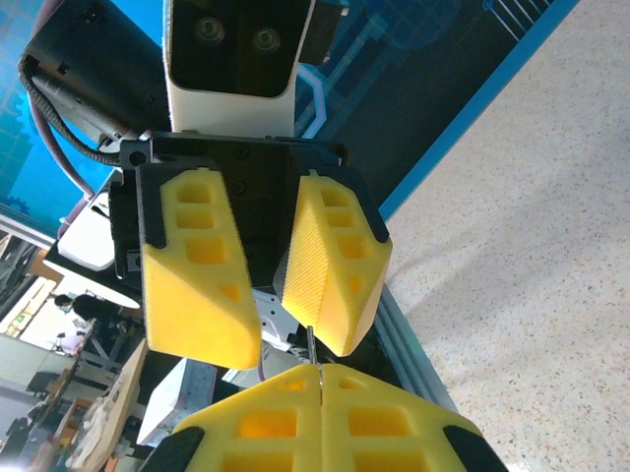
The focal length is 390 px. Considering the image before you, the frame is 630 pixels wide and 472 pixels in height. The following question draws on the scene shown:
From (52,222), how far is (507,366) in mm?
791

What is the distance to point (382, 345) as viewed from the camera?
576 millimetres

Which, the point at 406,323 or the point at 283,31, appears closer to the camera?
the point at 283,31

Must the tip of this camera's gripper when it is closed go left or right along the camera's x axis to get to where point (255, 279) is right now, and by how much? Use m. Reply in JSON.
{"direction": "left", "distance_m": 0.029}

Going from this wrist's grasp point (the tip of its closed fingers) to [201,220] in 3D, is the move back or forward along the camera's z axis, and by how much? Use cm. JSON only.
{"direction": "forward", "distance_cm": 2.1}

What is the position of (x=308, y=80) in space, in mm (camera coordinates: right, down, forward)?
(-14, -288, 693)

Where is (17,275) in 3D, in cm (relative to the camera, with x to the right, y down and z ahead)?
(-265.5, 31.8, 338.1)

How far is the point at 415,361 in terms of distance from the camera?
52.0 centimetres

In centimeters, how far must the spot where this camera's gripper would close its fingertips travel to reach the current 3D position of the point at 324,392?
1.9

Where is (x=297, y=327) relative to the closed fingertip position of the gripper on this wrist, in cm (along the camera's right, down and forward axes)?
(-2.6, 7.9, 40.5)

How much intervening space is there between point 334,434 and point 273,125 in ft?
0.415

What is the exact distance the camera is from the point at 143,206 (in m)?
0.108

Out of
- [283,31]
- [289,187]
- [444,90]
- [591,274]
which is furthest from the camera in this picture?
[444,90]

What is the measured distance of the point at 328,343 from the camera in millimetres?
121

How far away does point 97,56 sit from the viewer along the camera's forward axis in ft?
0.582

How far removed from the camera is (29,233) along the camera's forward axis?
0.709 meters

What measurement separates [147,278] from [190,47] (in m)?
0.077

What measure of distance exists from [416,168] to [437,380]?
43.9 cm

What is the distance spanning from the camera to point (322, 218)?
0.416 ft

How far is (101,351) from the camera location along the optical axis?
347.6 centimetres

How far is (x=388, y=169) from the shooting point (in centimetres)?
79.6

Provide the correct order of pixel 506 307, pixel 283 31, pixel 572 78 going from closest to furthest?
pixel 283 31 < pixel 506 307 < pixel 572 78

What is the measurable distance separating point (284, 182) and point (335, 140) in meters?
0.617

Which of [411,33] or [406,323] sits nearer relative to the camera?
[406,323]

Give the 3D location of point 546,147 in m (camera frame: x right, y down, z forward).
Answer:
(0.316, -0.128, 0.524)

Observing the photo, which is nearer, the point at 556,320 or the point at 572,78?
the point at 556,320
